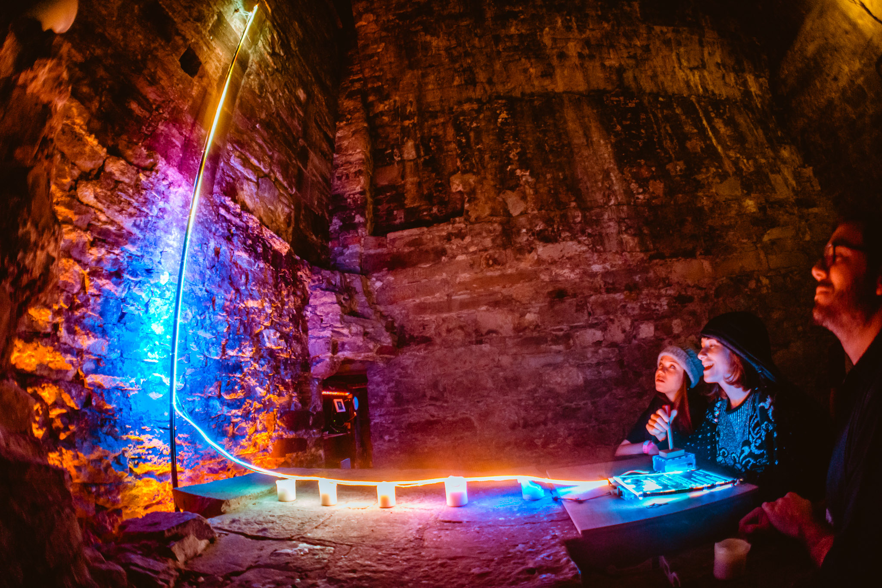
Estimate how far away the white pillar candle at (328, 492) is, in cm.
220.1
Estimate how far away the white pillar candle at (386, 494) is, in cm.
213.5
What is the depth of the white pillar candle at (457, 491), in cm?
210.9
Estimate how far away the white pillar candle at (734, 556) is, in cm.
128.2
